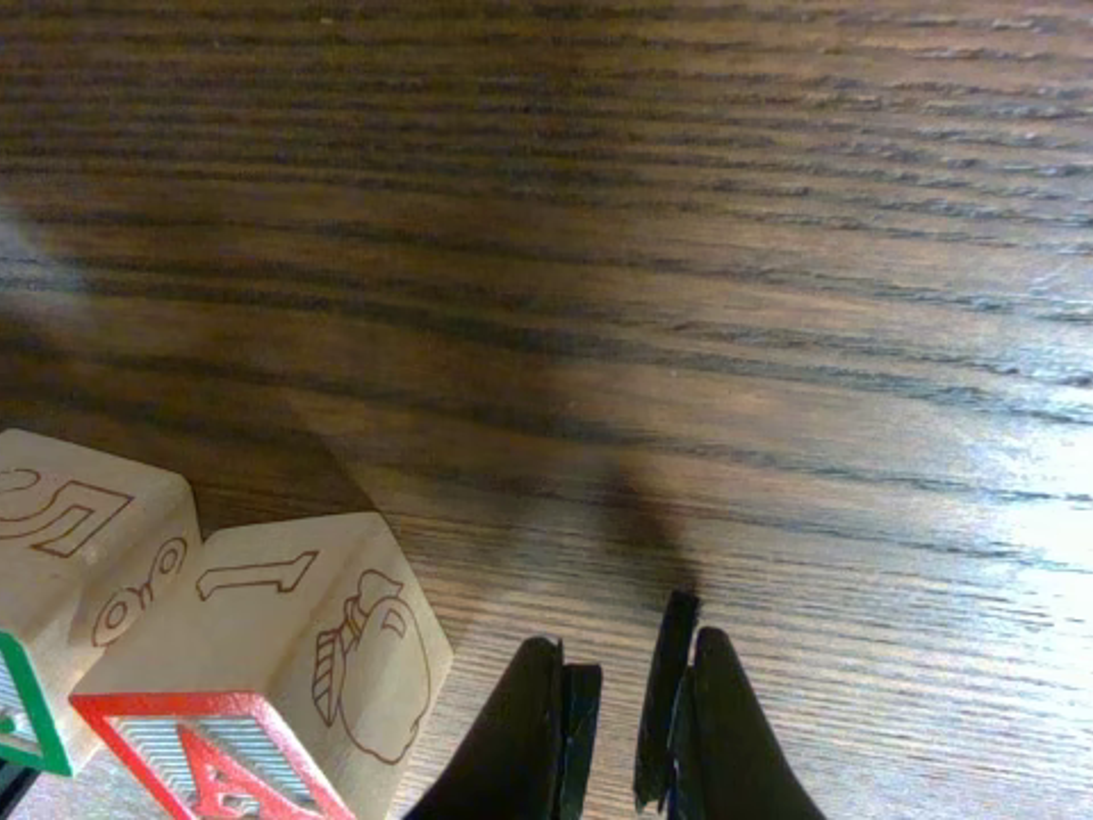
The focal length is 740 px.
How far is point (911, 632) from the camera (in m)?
0.10
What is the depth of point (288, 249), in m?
0.09
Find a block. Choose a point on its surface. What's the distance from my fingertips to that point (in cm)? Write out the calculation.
Where the fingertips would meet: at (574, 679), depth ≈ 9.5 cm
Block: at (256, 702), depth ≈ 8.0 cm
Ahead = object depth − fingertip depth = 8.0 − 9.5 = -1.5 cm
Right of the fingertips ≈ -3.5 cm
Down from the fingertips ≈ -0.3 cm
Distance = √(ahead² + right² + down²) = √((-1.5)² + (-3.5)² + (-0.3)²) = 3.8 cm
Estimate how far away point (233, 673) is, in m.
0.08
